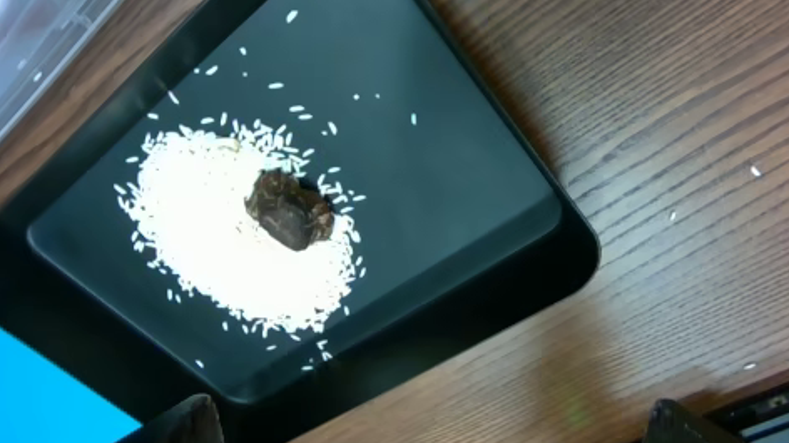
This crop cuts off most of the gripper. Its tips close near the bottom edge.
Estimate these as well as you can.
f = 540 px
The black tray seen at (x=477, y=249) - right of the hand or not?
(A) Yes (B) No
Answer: A
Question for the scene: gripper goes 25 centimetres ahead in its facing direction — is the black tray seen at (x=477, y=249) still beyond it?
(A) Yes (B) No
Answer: B
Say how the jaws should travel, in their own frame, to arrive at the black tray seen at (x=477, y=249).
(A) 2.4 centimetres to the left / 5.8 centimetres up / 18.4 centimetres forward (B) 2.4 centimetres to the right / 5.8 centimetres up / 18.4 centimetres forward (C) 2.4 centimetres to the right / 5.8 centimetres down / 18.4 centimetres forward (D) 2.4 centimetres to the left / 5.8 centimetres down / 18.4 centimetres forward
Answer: C
